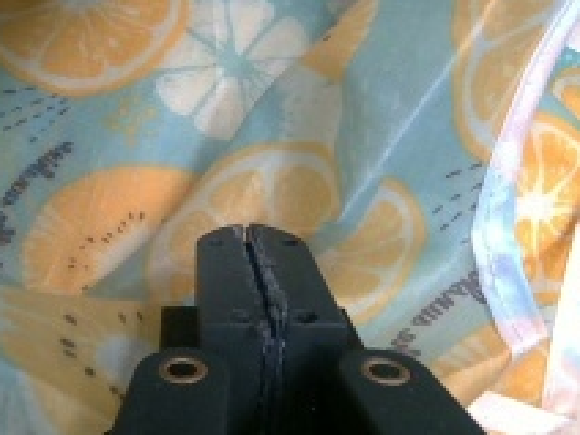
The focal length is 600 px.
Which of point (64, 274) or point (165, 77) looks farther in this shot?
point (165, 77)

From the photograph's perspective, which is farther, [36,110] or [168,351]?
[36,110]

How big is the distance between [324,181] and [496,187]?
34mm

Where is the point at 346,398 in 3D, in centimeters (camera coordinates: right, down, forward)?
(0.6, 2.0, 6.8)

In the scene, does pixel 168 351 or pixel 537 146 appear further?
pixel 537 146

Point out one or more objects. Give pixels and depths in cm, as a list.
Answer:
- cloth [94,88]: 13.9 cm

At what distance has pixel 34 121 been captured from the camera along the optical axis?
13.4cm

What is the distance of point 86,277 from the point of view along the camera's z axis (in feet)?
0.374

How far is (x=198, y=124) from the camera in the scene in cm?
13.6

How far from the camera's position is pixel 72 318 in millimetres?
105

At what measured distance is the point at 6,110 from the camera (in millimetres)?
134

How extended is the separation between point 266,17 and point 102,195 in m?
0.065

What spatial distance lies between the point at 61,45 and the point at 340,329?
10.4 cm

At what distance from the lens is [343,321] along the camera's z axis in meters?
0.080

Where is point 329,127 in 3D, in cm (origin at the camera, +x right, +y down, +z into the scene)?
(0.8, -2.0, 13.4)

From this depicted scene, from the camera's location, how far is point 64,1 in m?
0.142

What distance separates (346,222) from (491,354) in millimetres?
36

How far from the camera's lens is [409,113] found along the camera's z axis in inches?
5.06
